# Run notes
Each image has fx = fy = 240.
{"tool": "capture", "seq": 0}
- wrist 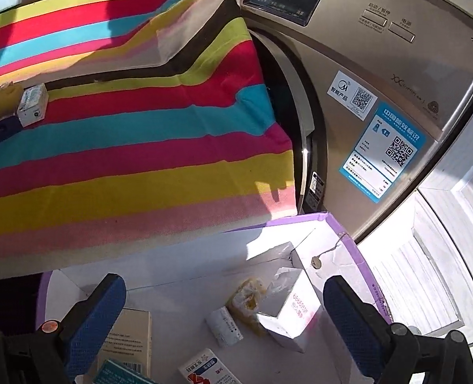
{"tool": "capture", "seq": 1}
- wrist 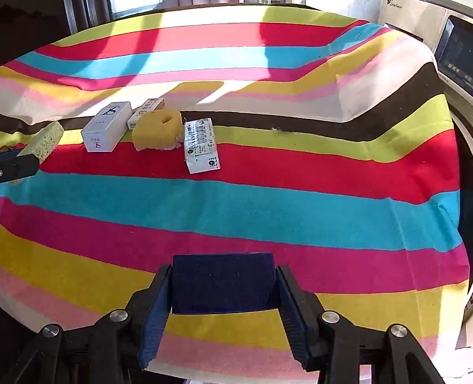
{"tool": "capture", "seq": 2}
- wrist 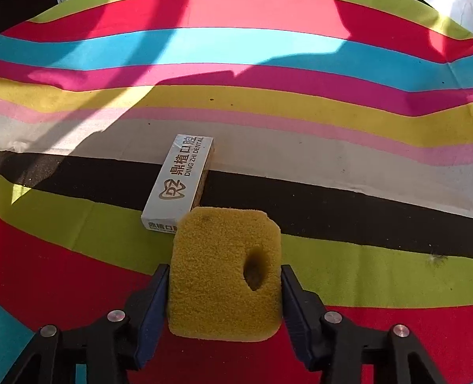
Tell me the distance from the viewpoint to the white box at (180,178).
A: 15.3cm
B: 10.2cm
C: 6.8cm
A

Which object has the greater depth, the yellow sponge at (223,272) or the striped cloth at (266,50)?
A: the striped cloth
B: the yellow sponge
A

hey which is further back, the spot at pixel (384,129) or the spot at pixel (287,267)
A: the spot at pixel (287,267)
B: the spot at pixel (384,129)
B

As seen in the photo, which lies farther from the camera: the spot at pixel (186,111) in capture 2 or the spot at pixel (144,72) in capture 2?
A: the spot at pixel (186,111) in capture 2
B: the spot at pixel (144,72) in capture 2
B

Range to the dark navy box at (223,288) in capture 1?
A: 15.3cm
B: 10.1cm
B

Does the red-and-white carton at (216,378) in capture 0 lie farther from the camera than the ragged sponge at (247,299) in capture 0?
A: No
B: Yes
A

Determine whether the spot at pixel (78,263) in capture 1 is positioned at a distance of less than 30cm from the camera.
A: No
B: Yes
B

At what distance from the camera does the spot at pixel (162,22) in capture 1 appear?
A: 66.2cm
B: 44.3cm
B

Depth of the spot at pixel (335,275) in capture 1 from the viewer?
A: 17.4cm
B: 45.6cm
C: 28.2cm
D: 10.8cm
A

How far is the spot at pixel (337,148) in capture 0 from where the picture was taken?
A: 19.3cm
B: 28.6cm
B

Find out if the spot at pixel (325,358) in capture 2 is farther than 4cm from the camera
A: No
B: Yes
B

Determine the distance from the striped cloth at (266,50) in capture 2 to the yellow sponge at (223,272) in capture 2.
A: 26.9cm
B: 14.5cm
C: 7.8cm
A

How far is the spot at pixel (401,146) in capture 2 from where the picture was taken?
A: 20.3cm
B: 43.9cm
A

